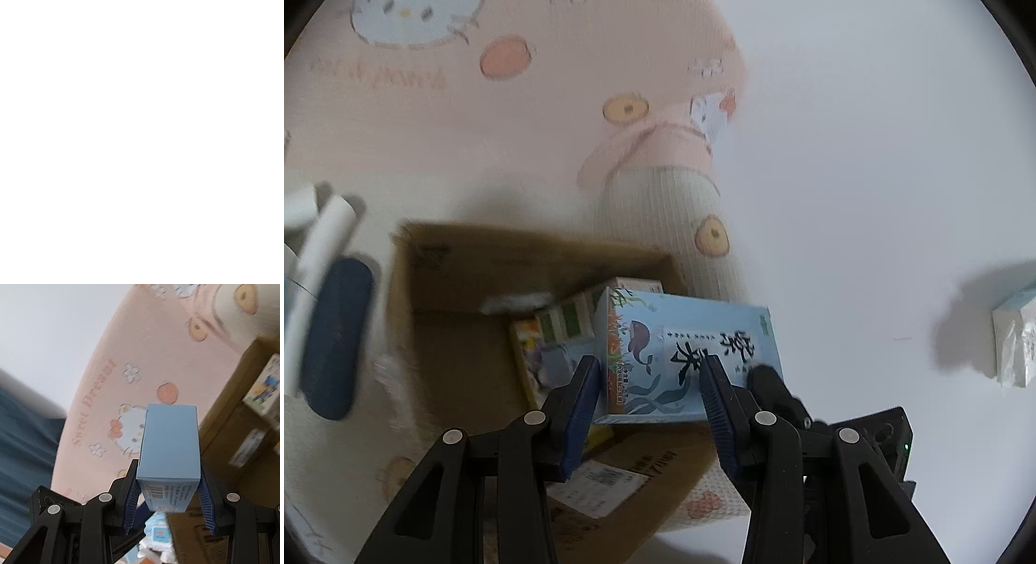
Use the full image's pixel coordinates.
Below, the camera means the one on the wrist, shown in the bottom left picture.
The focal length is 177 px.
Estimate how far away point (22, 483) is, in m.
0.807
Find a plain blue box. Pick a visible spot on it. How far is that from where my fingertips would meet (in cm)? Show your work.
Where the fingertips would meet: pixel (167, 464), depth ~ 12.9 cm
Plain blue box: pixel (170, 444), depth ~ 11.4 cm
Forward = object depth - fingertip depth = 11.4 - 12.9 = -1.5 cm
Right of the fingertips ~ 0.1 cm
Down from the fingertips ~ -1.8 cm
Distance = sqrt(forward**2 + right**2 + down**2) = sqrt((-1.5)**2 + 0.1**2 + (-1.8)**2) = 2.3 cm
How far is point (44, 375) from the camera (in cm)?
60.0
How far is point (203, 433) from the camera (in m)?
0.279
